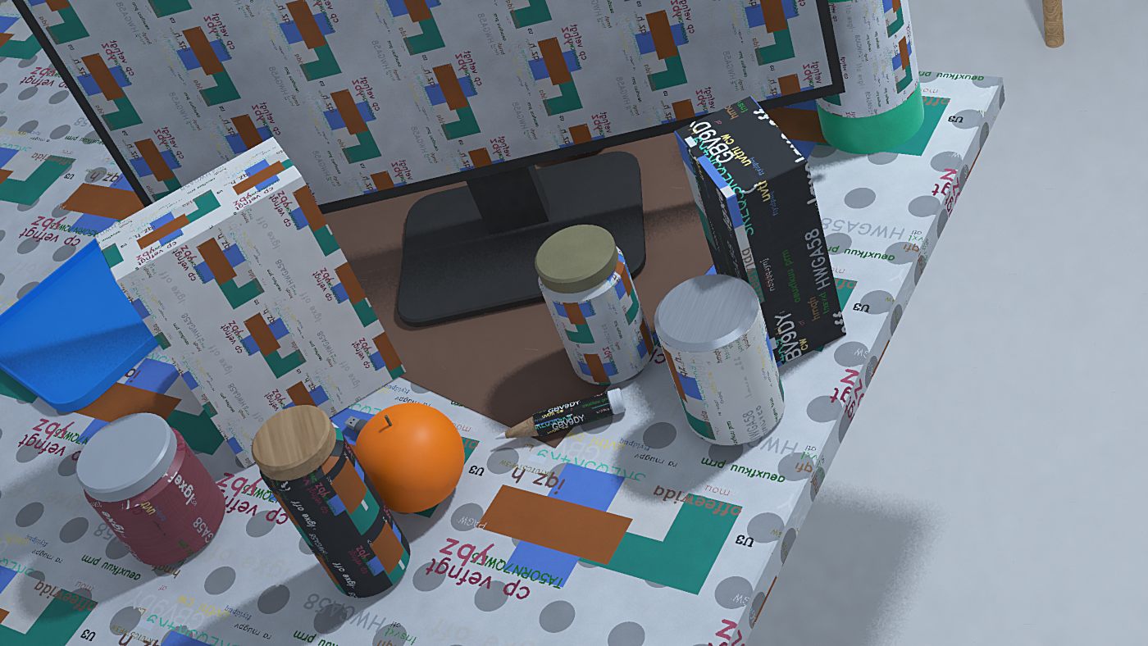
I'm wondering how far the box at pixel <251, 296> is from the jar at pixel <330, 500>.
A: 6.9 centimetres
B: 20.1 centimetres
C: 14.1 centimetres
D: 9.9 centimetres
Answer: B
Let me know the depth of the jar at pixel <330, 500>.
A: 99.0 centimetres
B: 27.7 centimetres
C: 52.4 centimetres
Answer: A
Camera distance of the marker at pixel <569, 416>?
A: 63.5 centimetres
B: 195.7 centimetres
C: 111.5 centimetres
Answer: C
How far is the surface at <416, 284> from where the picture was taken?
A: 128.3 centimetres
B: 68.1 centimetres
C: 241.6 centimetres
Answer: A
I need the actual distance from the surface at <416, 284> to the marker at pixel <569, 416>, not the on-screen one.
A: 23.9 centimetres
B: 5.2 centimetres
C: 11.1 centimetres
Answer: A
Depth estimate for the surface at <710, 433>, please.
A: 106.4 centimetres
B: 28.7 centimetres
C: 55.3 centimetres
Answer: A
